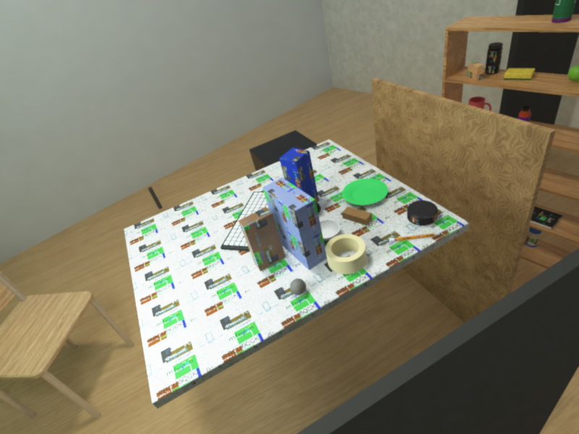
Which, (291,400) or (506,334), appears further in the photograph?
(291,400)

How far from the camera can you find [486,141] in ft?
3.707

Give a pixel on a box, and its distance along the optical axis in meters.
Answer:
(296,221), 0.870 meters

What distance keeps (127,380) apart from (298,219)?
1.559 m

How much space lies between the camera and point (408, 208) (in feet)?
3.411

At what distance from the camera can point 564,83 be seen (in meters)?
1.418

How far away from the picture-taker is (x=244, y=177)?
1.458m

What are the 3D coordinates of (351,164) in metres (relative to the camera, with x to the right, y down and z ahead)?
(0.241, -0.204, 1.363)

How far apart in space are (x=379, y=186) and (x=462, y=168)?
1.111 ft

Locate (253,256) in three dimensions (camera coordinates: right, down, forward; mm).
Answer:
(-102, 112, 992)

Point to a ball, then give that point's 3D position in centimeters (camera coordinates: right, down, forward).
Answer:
[297,286], at (2.1, 17.8, 89.2)

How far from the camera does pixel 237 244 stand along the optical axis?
110.3 cm

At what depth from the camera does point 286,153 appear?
111.6cm

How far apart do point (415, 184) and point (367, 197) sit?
0.506 m

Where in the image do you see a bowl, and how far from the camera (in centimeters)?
(329, 228), 108.7 centimeters

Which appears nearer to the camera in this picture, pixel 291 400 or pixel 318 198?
pixel 318 198

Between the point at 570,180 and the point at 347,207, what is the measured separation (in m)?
1.244

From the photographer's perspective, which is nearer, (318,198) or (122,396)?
(318,198)

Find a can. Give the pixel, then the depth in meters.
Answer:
[422, 213], 1.013 meters

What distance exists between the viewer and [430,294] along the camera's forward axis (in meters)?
1.859

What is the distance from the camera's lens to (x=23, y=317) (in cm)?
169.6
